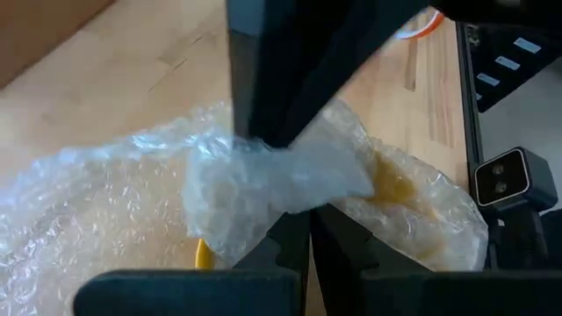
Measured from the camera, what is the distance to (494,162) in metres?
0.251

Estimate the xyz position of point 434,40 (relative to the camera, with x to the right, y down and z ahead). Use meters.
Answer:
(0.216, -0.171, 0.403)

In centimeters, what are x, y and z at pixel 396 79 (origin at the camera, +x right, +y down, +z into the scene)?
(13.3, -9.6, 33.4)

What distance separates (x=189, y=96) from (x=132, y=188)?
9.4cm

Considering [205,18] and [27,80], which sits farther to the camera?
[205,18]

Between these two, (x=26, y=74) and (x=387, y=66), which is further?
(x=387, y=66)

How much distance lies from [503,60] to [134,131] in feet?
2.178

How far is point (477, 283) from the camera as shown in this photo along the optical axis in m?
0.035

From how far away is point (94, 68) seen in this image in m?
0.234

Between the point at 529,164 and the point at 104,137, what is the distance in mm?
328

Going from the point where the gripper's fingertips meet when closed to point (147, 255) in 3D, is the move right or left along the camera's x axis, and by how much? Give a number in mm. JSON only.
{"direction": "left", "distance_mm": 94}

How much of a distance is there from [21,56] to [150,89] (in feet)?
0.297

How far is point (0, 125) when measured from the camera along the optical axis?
191mm

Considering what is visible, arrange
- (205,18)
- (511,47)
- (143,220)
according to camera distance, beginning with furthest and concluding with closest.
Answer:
(511,47), (205,18), (143,220)

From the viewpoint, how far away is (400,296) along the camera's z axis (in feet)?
0.136

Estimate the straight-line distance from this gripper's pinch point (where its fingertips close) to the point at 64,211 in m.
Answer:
0.161

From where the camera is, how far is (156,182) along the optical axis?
0.197 meters

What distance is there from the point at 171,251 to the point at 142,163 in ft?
0.221

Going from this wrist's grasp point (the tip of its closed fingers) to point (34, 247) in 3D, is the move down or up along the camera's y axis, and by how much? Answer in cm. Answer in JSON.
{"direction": "down", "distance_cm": 3.1}

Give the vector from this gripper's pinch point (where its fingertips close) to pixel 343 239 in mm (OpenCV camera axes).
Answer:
(5, 1, -38)

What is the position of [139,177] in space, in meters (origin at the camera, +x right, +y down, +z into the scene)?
(-0.100, 0.012, 0.197)

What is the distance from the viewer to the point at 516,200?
0.220 metres

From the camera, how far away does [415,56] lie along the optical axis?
1.210 feet

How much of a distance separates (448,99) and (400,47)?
0.302 feet

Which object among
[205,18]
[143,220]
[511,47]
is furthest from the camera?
[511,47]

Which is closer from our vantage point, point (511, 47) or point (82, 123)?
point (82, 123)

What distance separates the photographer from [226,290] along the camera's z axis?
3.5 centimetres
